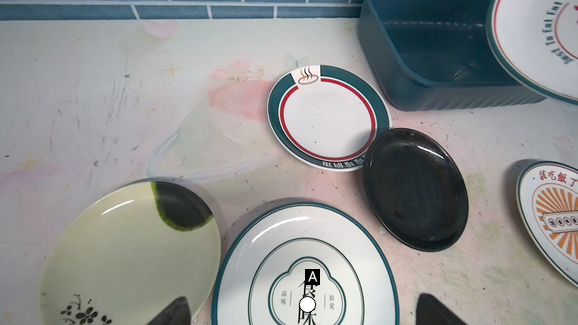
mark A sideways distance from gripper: 0.008 m right
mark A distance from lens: 0.240 m
